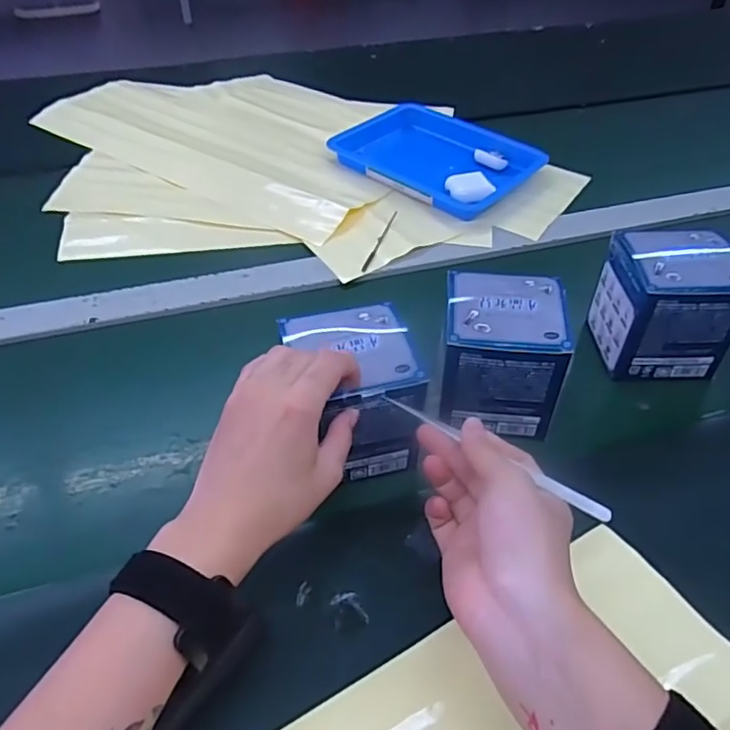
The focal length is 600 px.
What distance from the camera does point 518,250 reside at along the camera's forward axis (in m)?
0.609

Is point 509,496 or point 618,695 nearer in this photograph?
point 618,695

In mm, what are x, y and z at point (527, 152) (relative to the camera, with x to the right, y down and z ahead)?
(195, -255, 716)

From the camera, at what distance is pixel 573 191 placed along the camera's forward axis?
0.686 metres

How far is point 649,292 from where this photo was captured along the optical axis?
42.3 cm

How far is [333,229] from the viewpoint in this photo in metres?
0.622

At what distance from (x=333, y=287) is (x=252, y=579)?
303 mm

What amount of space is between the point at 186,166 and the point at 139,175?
56mm

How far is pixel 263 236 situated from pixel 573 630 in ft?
1.626

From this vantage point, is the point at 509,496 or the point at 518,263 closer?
the point at 509,496

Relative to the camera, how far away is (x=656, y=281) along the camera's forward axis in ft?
1.399

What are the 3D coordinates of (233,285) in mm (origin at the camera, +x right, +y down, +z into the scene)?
(-125, -75, 567)

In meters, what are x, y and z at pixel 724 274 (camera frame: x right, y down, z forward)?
(0.257, -0.065, 0.427)

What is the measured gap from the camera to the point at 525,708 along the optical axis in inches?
9.50

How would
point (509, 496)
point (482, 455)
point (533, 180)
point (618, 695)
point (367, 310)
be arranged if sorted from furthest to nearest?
point (533, 180) > point (367, 310) > point (482, 455) > point (509, 496) > point (618, 695)

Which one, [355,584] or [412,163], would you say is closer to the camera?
[355,584]

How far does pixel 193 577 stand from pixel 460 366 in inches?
8.39

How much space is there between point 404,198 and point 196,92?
399 millimetres

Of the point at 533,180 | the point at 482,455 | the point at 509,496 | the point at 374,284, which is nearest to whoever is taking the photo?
the point at 509,496

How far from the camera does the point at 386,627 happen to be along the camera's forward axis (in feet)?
1.121

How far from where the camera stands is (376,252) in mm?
597

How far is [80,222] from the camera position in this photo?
630mm

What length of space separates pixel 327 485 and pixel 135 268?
0.398 m
